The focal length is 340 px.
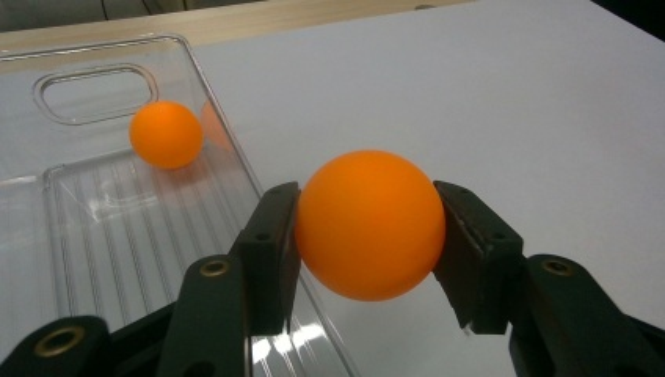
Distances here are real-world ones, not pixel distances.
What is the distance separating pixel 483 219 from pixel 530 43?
1.364 feet

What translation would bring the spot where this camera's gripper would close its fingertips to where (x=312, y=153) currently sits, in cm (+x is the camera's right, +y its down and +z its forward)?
(-2.4, -3.3, 13.2)

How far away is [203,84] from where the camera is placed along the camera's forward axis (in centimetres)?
16.8

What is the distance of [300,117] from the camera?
0.872 ft

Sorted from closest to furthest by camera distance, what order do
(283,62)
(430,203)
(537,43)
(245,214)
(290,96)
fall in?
(430,203), (245,214), (290,96), (283,62), (537,43)

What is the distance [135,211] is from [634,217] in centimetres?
34.7

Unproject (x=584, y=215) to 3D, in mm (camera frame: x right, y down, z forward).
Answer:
(184, 20, 247)

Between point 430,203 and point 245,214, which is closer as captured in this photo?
point 430,203

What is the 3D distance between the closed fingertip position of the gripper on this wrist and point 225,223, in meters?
0.12

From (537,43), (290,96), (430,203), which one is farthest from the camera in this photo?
(537,43)

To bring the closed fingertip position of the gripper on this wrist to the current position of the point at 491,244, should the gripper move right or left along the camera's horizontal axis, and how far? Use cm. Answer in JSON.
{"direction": "right", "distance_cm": 2.1}

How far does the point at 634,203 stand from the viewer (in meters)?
0.26

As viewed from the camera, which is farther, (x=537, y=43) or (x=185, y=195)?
(x=537, y=43)

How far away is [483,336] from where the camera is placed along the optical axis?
7.28 inches

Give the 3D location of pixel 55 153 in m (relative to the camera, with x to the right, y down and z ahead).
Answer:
(-0.175, -0.022, 0.213)

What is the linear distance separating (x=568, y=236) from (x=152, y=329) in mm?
261

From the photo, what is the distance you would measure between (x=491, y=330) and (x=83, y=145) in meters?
0.25

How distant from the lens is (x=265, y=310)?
0.241ft

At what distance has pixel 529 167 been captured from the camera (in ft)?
0.88

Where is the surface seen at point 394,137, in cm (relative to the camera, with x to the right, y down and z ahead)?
(4.8, -4.0, 26.7)

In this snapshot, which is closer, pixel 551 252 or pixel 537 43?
pixel 551 252

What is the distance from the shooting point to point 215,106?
157 millimetres

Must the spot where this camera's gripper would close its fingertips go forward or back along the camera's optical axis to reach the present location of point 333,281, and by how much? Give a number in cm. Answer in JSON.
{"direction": "back", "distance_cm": 3.5}

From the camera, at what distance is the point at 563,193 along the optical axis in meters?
0.26

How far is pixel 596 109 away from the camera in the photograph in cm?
33.4

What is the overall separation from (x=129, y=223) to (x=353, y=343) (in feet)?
0.47

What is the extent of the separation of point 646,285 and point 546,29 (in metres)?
0.34
